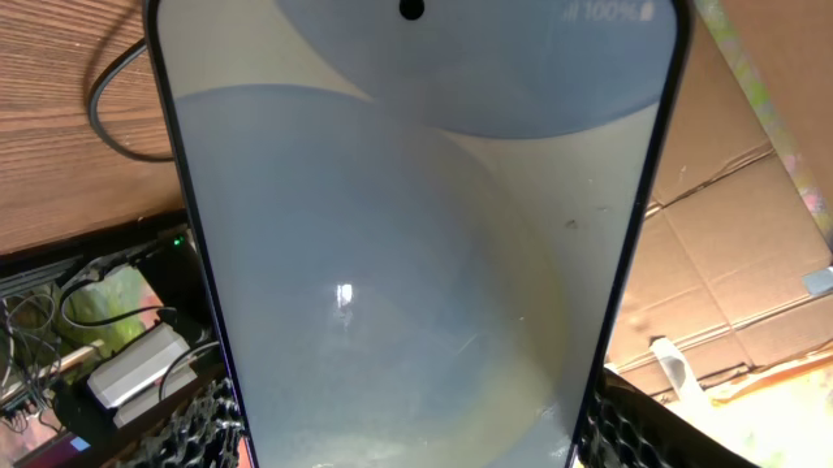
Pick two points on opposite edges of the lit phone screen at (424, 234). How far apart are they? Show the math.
Physical size ≈ 7.5 cm
Endpoints: (197, 234), (639, 234)
Size in the image = 639 - 197 = 442 px
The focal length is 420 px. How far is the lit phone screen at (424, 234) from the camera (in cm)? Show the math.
Distance = focal length * physical size / size in the image = 420 * 7.5 / 442 = 7.1 cm
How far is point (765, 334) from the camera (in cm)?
85.4
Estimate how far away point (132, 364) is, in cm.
52.3
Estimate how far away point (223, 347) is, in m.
0.08
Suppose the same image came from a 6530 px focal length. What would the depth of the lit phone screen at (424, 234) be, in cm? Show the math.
Distance = focal length * physical size / size in the image = 6530 * 7.5 / 442 = 110.8 cm
